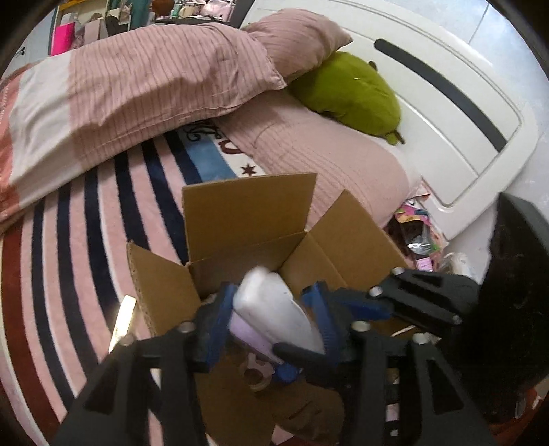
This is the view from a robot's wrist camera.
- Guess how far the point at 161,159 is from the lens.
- approx. 37.1 centimeters
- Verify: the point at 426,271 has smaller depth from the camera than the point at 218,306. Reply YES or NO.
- NO
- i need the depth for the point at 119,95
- approx. 23.3 centimeters
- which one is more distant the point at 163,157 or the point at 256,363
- the point at 163,157
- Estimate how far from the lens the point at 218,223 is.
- approx. 16.0 centimeters
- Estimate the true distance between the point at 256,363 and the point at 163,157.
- approx. 40.6 centimeters
